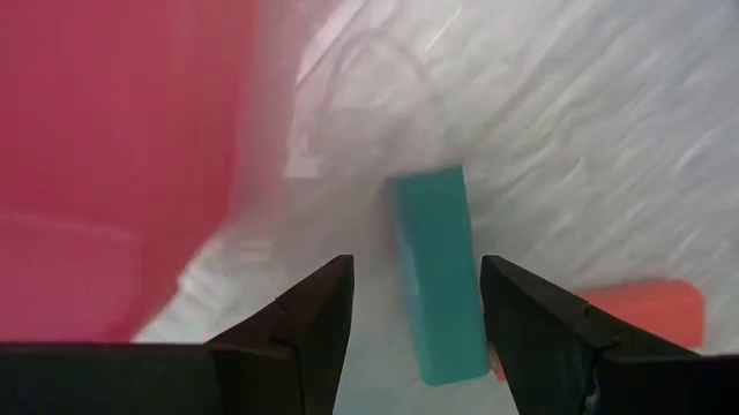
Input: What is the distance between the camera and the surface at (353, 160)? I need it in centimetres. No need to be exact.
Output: 13 cm, roughly.
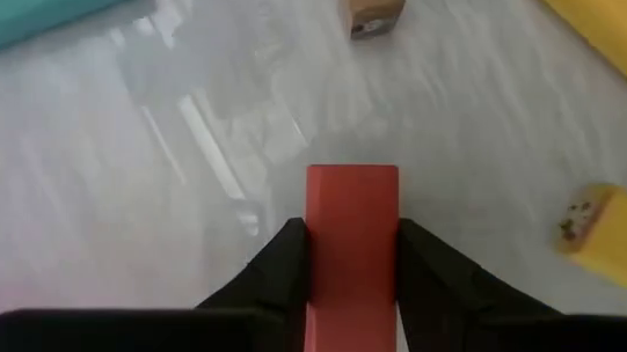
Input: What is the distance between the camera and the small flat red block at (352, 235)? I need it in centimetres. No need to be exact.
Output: 9 cm, roughly.
